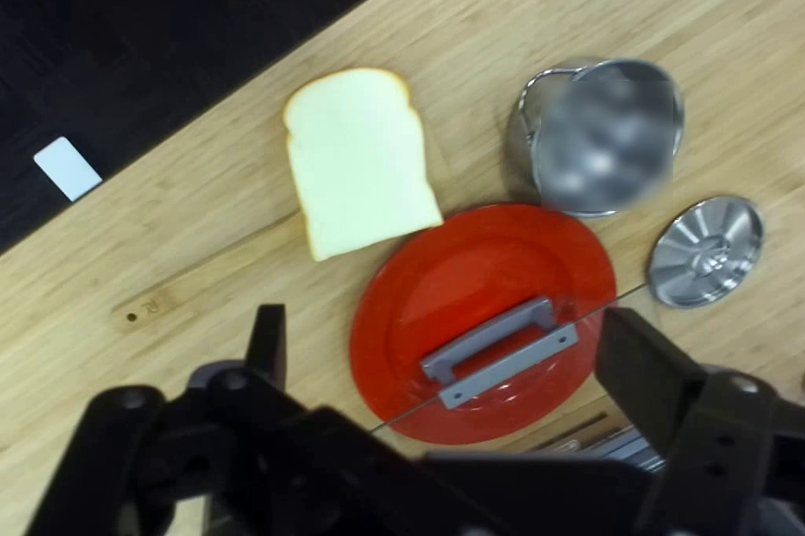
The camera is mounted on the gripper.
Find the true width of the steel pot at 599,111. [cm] I'd put it at 12.2 cm.
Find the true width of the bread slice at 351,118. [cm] I'd put it at 10.3 cm.
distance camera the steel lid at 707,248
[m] 0.560 m, roughly.
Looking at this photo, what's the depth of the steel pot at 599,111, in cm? It's about 47.5 cm away.
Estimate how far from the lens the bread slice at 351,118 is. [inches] About 17.0 in from the camera.
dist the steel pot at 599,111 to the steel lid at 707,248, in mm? Somewhere around 200 mm.
